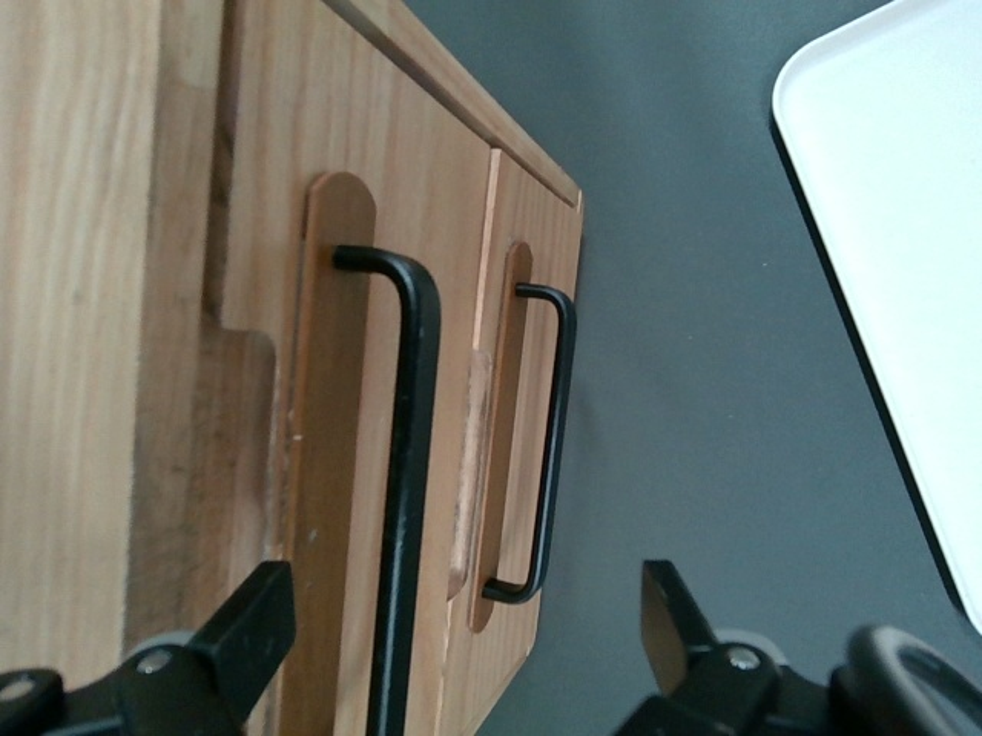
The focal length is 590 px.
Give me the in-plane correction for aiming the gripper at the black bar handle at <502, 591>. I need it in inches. 0.4 to the right, 3.4 down
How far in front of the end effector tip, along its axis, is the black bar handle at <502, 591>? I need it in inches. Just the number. 5.9
